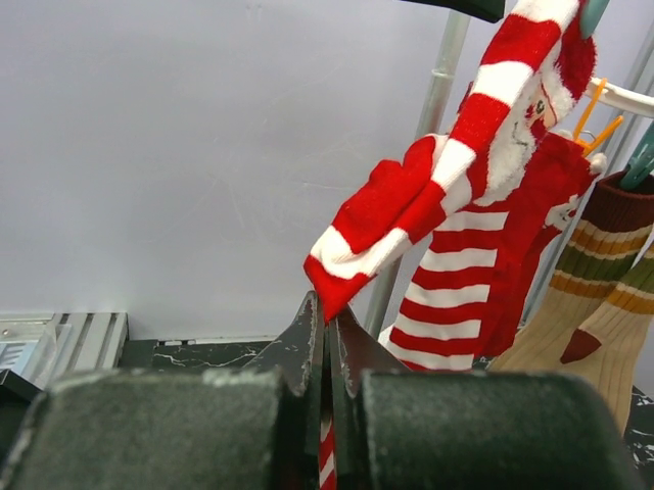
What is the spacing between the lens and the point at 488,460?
2.9 centimetres

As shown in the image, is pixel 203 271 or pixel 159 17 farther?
pixel 203 271

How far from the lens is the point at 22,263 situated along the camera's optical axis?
499 millimetres

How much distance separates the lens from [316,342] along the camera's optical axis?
0.10m

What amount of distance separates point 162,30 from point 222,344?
0.39 meters

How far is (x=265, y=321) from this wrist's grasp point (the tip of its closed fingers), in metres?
0.49

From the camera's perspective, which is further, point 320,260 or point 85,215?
point 85,215

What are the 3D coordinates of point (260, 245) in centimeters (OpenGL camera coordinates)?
(-10.0, 0.6, -56.8)

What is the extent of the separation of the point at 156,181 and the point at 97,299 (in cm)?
19.1

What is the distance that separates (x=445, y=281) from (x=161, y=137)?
1.223 ft

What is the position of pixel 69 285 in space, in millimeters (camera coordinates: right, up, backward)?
(-346, -48, -526)

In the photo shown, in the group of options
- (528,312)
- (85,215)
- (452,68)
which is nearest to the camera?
(452,68)

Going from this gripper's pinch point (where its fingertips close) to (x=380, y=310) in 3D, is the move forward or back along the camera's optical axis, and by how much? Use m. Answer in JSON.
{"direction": "forward", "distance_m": 0.352}

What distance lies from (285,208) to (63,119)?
0.28 m

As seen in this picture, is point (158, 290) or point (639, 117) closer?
point (158, 290)

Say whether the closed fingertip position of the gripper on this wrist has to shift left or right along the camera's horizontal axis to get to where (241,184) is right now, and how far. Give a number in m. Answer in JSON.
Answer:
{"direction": "left", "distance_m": 0.115}

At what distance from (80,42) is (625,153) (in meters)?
0.77

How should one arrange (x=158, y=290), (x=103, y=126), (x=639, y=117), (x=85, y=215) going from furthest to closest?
(x=639, y=117), (x=158, y=290), (x=85, y=215), (x=103, y=126)

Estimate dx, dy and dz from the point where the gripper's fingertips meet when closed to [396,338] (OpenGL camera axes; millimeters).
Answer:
(53, -50, -162)

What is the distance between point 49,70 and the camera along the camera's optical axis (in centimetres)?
42.0

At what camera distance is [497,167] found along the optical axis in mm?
150

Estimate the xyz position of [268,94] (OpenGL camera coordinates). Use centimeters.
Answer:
(-7.6, 18.8, -48.5)

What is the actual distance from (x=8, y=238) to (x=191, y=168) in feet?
0.77

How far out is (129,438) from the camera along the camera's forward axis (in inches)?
1.19

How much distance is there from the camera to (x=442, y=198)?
120 millimetres

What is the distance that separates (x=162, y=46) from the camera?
0.44 metres

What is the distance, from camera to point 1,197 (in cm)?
46.0
